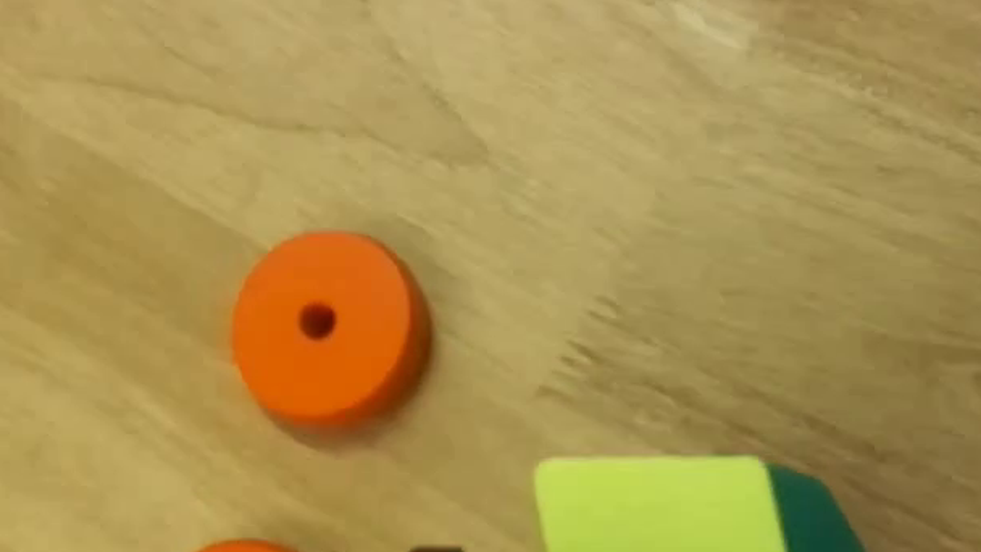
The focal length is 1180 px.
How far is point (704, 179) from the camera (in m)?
0.220
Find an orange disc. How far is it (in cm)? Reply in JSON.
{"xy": [333, 320], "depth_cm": 22.4}
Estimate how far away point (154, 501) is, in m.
0.230
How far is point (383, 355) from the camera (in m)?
0.215
